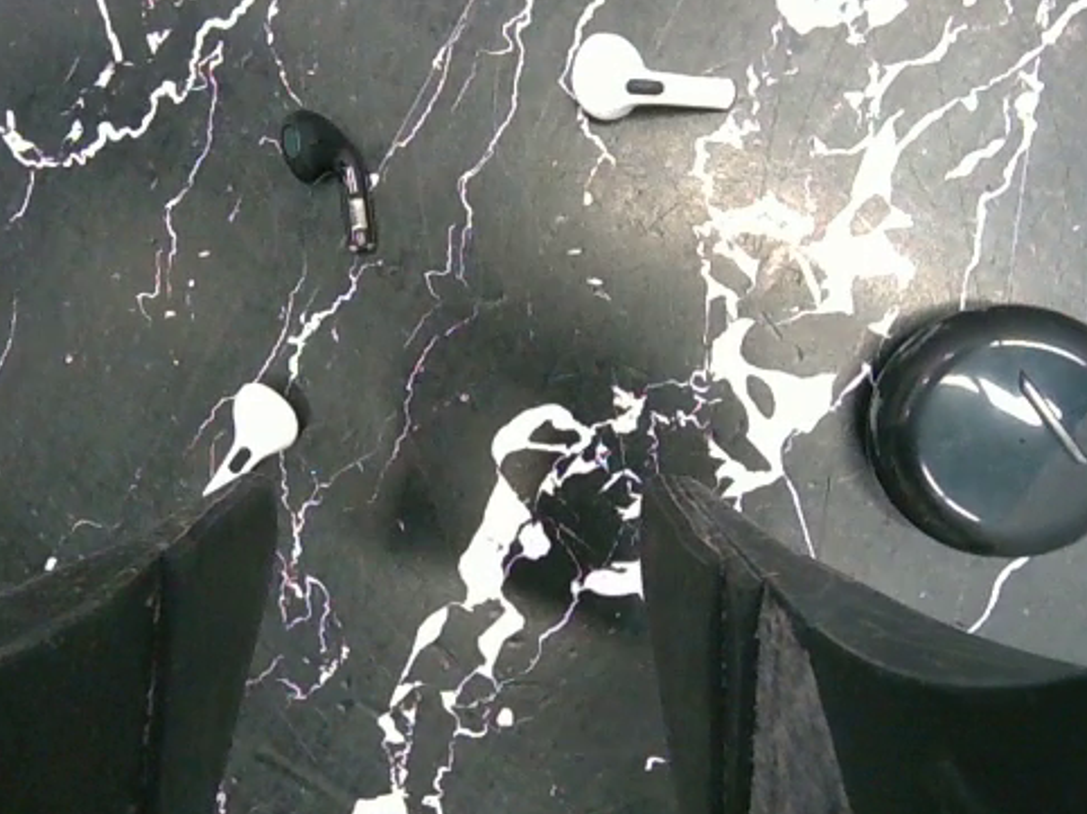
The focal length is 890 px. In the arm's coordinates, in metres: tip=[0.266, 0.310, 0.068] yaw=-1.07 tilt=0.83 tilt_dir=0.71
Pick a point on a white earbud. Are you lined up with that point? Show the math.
White earbud: at (616, 80)
Going straight down, the gripper lands at: (511, 449)
Gap right in the picture ≈ 0.023 m
Gap up in the picture ≈ 0.077 m
Picture right, in the arm's axes = (cos(yaw), sin(yaw)) = (cos(-1.07), sin(-1.07)) = (0.480, -0.877)
Picture up, in the arm's axes = (-sin(yaw), cos(yaw)) = (0.877, 0.480)
Move = gap right · picture right + gap up · picture up = 0.023 · (0.480, -0.877) + 0.077 · (0.877, 0.480) = (0.079, 0.017) m
Target = tip + move = (0.266, 0.310) + (0.079, 0.017) = (0.345, 0.327) m
Distance to move = √(0.079² + 0.017²) = 0.081 m
Lined up (within 0.02 m)? 0.081 ≥ 0.02, so no
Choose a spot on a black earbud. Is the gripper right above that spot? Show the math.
Black earbud: at (319, 152)
Going straight down, the gripper lands at: (511, 449)
Gap right in the picture ≈ -0.039 m
Gap up in the picture ≈ 0.064 m
Picture right, in the arm's axes = (cos(yaw), sin(yaw)) = (cos(-1.07), sin(-1.07)) = (0.480, -0.877)
Picture up, in the arm's axes = (-sin(yaw), cos(yaw)) = (0.877, 0.480)
Move = gap right · picture right + gap up · picture up = -0.039 · (0.480, -0.877) + 0.064 · (0.877, 0.480) = (0.037, 0.065) m
Target = tip + move = (0.266, 0.310) + (0.037, 0.065) = (0.303, 0.375) m
Distance to move = √(0.037² + 0.065²) = 0.075 m
Lined up (within 0.02 m)? 0.075 ≥ 0.02, so no
